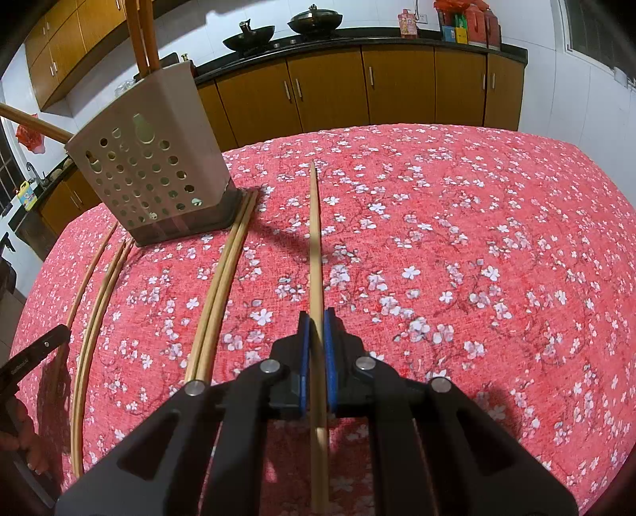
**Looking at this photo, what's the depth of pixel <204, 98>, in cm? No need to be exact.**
98 cm

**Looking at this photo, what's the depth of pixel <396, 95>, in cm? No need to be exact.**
106 cm

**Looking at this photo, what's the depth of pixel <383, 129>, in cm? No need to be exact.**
28 cm

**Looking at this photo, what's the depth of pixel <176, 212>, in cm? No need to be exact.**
19 cm

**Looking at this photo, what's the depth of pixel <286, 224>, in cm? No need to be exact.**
19 cm

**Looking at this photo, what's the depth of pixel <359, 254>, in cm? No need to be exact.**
16 cm

